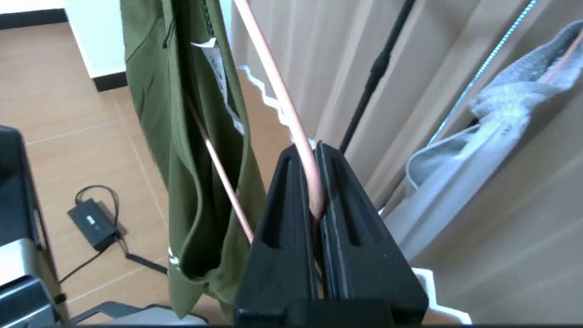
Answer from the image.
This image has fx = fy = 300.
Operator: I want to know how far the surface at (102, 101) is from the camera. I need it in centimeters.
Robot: About 155.2 cm.
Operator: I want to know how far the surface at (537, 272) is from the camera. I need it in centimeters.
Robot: About 87.1 cm.
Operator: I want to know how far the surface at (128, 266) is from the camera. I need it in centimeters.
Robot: About 107.2 cm.
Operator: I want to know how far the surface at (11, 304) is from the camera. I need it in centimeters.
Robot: About 31.6 cm.
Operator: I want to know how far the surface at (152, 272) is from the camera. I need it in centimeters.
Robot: About 106.8 cm.
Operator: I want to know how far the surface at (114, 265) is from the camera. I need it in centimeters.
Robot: About 106.9 cm.
